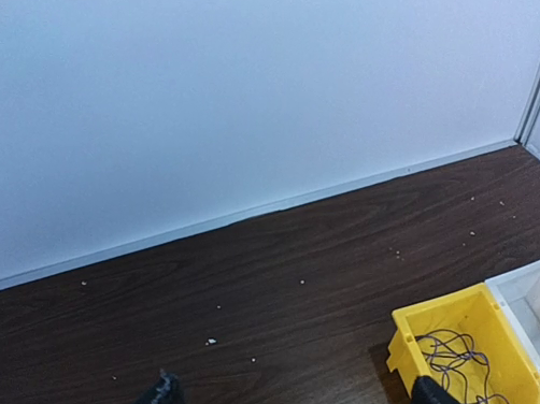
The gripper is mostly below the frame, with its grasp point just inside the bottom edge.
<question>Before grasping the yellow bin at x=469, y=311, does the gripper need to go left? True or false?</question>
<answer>false</answer>
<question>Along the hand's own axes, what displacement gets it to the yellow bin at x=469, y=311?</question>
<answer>7.9 inches right / 6.9 inches down / 9.2 inches forward</answer>
